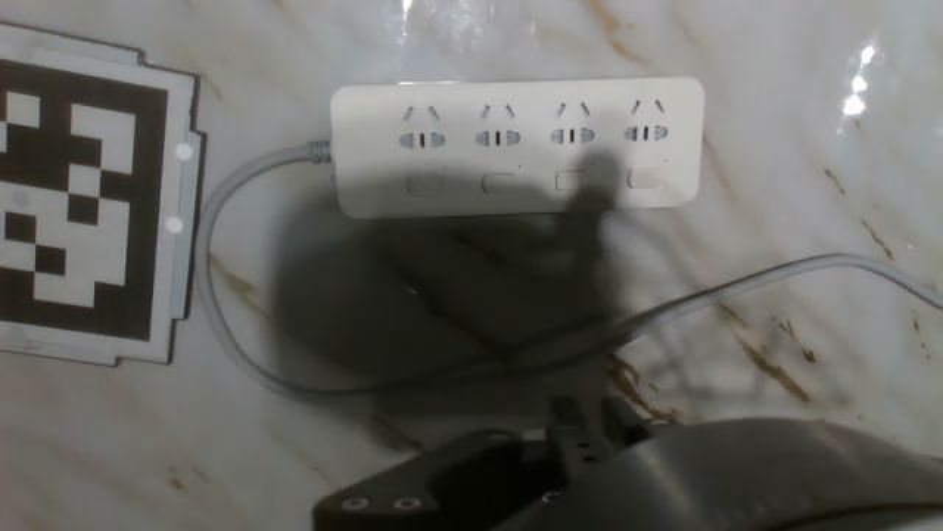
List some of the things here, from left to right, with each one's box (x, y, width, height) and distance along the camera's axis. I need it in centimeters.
black and white marker board: [0, 25, 202, 339]; 37.7 cm
white power strip: [332, 78, 372, 140]; 36.8 cm

